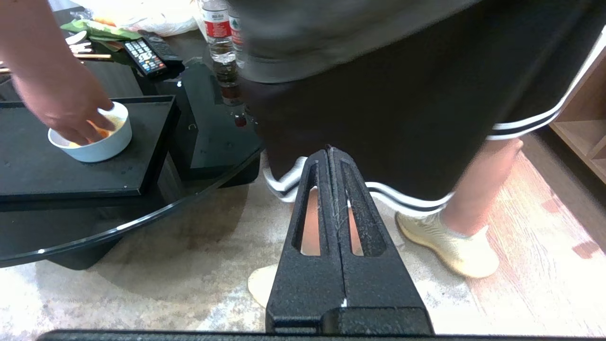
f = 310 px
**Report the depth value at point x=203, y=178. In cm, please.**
It's roughly 50.0 centimeters from the lens.

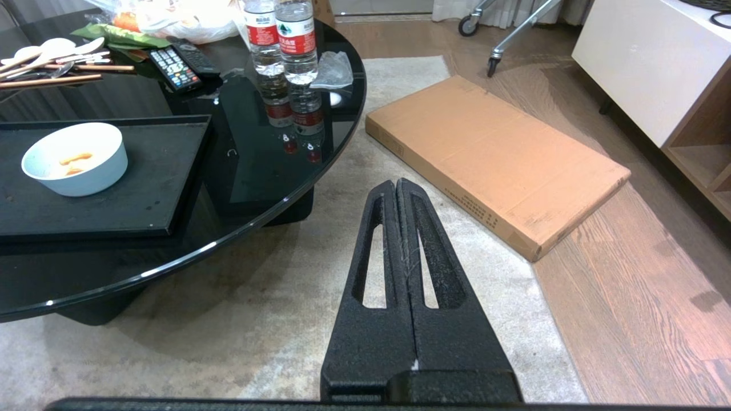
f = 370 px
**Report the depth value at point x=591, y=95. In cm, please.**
It's roughly 146.8 centimeters from the lens.

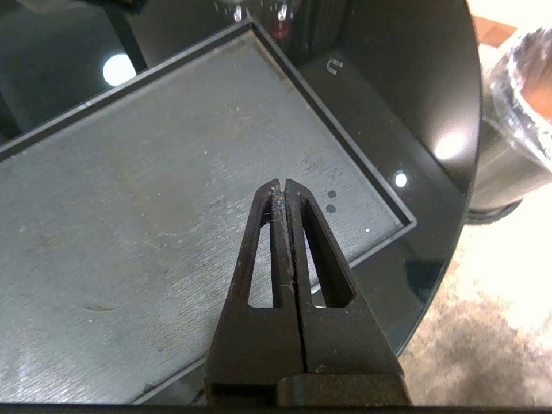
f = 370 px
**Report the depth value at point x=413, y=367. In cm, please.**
It's roughly 69.5 centimeters from the lens.

